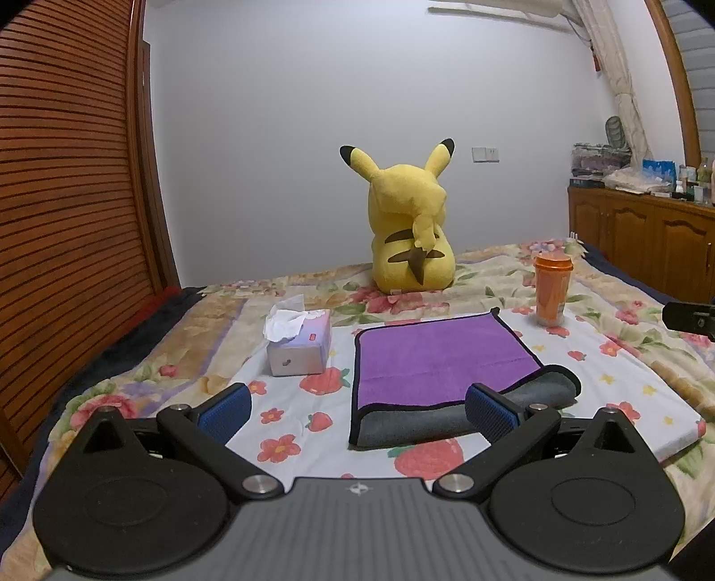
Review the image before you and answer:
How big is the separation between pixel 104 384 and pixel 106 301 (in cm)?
29.3

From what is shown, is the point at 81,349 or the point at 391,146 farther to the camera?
the point at 391,146

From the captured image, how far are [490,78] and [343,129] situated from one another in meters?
0.929

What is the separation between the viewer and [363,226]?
178.4 cm

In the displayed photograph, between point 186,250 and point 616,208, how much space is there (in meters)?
2.432

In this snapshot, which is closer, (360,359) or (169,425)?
(169,425)

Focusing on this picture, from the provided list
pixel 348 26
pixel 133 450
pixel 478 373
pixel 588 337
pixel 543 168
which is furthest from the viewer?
pixel 543 168

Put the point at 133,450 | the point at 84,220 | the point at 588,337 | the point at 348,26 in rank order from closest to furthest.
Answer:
the point at 133,450, the point at 588,337, the point at 84,220, the point at 348,26

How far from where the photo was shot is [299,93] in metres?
1.504

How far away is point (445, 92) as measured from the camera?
1.520m

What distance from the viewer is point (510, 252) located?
3.551ft

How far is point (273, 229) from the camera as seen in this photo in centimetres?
177.3

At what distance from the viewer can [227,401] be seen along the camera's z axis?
11.6cm

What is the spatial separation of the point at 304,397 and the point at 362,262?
1446mm

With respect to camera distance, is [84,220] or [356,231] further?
[356,231]

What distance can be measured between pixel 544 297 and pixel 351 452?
1.479 ft

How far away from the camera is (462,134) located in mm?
1609

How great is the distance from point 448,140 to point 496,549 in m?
1.070

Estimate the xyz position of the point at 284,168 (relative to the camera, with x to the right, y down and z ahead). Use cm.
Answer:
(-41.5, -76.0, 165.3)

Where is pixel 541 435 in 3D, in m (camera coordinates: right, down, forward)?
(0.049, 0.034, 0.075)

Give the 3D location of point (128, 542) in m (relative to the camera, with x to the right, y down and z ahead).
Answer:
(-0.038, 0.039, 0.034)

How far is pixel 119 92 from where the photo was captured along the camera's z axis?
61.1 centimetres

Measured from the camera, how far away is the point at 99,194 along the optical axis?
23.66 inches
